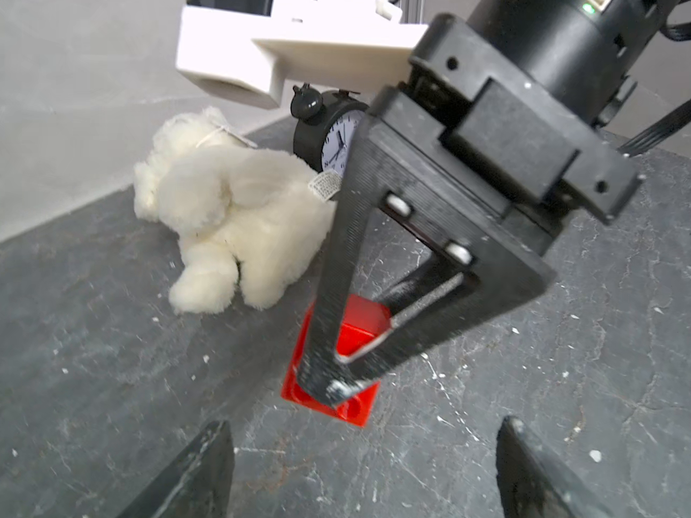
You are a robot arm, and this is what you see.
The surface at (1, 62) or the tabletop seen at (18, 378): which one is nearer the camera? The closer one is the tabletop seen at (18, 378).
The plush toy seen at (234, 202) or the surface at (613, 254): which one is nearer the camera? The closer one is the plush toy seen at (234, 202).
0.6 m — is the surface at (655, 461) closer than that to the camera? Yes.
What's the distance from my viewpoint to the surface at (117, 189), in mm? Its depth is about 501 mm.
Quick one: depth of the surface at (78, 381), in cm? The depth is 30.5 cm.
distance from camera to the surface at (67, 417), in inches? 11.3 in or so.
